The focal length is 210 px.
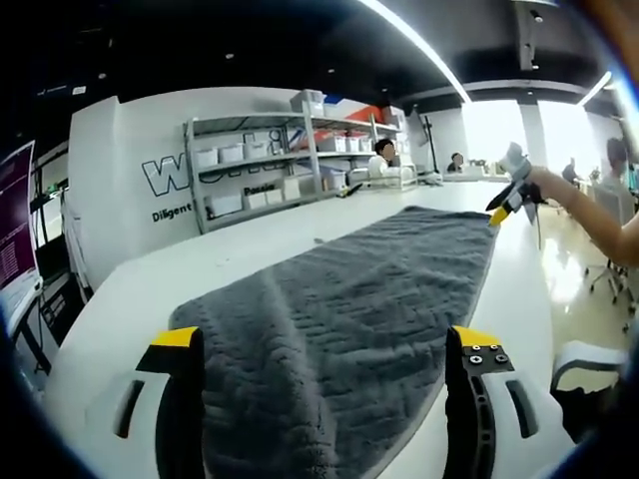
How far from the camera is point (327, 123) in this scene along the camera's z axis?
3.09 metres

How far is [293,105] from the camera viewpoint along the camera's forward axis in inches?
108.91

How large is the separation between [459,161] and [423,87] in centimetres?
208.5

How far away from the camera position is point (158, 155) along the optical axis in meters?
1.83

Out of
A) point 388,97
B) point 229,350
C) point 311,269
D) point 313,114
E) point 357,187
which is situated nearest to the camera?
point 229,350

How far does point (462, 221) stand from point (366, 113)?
4950 mm

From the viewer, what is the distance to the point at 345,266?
1.108ft

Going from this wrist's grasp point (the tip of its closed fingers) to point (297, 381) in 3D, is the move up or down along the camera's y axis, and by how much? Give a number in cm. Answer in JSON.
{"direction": "down", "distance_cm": 6.5}

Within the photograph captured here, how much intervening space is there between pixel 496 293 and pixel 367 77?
441.9 cm

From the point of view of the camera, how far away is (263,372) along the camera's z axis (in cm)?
15.1

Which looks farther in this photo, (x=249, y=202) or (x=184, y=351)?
(x=249, y=202)

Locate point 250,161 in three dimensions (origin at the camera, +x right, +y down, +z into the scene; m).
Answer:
(-0.823, -0.867, 2.168)

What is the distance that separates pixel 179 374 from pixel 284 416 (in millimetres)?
86

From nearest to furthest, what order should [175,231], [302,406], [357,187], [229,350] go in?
[302,406] → [229,350] → [357,187] → [175,231]

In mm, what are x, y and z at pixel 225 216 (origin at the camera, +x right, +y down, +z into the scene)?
(-1096, -249, 2175)

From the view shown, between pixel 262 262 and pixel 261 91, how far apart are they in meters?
3.39

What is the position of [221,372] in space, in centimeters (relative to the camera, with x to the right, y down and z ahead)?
(-9.5, 12.4, 15.0)

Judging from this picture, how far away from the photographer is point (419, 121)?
5.750ft

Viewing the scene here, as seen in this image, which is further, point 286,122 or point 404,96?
point 404,96

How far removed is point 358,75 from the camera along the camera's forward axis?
305.3 centimetres

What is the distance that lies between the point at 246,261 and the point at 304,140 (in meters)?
3.19

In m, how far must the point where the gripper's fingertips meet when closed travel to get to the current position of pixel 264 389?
0.08

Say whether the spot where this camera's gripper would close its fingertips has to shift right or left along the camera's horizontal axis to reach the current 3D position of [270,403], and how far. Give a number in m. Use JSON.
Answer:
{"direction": "left", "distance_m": 0.037}

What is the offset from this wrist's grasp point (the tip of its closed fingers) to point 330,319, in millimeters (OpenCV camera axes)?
(11, 36, 89)

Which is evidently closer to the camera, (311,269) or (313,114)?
(311,269)

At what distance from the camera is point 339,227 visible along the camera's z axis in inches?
24.34

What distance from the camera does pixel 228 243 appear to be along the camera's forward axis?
2.150 ft
